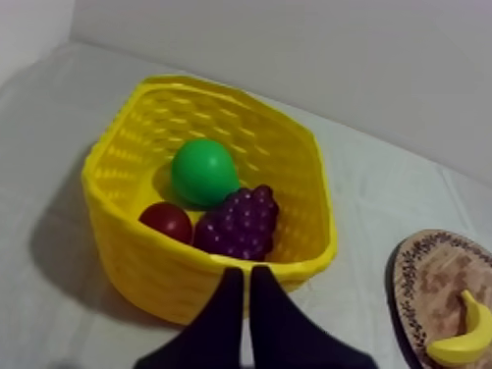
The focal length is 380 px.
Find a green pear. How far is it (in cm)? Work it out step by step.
Location: (203, 173)
Edges: (172, 183), (233, 163)
Apparent size = sqrt((233 - 172)^2 + (183 - 163)^2) = 64 px
Actual size: about 6.3 cm
Depth = focal length * actual size / apparent size = 380 * 6.3 / 64 = 37.4 cm
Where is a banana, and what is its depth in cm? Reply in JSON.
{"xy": [477, 339], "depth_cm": 30.6}
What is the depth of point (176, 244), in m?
0.218
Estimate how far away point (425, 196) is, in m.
0.550
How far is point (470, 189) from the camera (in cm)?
61.2
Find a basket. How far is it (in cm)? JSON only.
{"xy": [154, 265], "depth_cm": 23.2}
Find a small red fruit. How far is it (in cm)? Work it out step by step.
Location: (166, 221)
Edges: (147, 208), (191, 231)
Apparent size = sqrt((191 - 147)^2 + (231 - 208)^2) = 50 px
Actual size: about 4.2 cm
Depth = focal length * actual size / apparent size = 380 * 4.2 / 50 = 31.9 cm
